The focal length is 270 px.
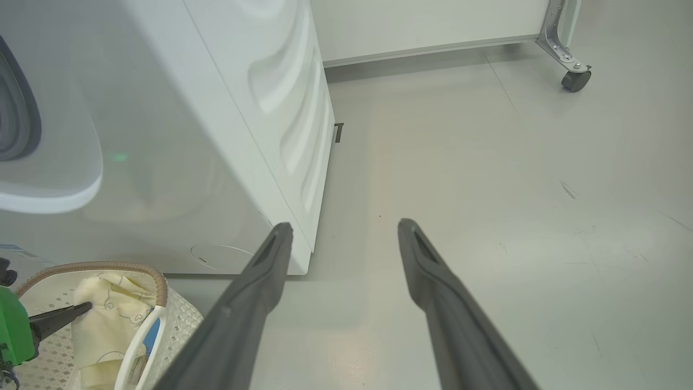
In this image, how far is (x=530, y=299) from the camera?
37.7cm

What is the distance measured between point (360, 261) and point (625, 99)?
2.385 feet

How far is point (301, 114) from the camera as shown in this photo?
1.383ft

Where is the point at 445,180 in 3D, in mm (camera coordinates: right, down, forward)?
(198, -31, 537)

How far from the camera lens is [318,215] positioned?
48.8 centimetres

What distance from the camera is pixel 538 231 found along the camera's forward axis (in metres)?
0.44

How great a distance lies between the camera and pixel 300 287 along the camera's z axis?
0.44m

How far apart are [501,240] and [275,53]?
0.44 m

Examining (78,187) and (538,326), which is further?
(538,326)

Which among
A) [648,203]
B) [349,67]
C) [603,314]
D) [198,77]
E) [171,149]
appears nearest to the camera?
[198,77]

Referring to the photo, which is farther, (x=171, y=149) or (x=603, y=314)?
(x=603, y=314)

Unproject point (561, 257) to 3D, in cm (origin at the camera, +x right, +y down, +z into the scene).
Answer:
(33.3, 9.5, 40.8)

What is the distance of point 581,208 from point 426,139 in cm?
31.4

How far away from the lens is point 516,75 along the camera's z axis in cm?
71.9

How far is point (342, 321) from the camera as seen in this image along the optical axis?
15.59 inches

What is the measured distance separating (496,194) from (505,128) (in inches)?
7.80

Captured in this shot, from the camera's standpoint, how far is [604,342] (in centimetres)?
32.9

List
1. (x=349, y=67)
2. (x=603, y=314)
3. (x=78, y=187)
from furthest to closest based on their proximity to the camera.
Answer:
(x=349, y=67) → (x=603, y=314) → (x=78, y=187)

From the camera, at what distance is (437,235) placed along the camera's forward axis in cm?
46.1

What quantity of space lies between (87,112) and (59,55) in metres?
0.05

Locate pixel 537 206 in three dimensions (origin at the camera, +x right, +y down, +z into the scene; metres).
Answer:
(0.339, 0.019, 0.469)

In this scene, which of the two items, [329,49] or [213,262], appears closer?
[213,262]

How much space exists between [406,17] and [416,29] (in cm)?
4.1
